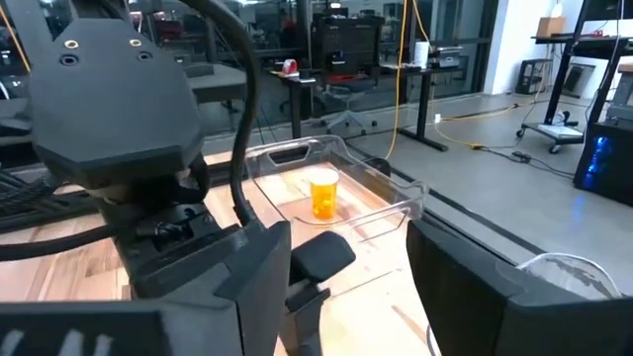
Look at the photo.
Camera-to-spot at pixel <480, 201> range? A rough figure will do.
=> about 2.2 m
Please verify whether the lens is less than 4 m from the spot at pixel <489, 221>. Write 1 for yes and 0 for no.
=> 1
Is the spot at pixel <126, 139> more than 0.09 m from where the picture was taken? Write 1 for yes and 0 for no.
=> 1
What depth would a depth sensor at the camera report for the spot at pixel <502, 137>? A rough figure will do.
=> about 3.4 m
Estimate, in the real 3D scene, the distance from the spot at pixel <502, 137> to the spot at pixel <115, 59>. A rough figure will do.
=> about 3.8 m
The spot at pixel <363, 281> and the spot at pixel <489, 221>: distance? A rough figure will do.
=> about 1.9 m
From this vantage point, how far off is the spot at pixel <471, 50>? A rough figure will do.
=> about 4.9 m
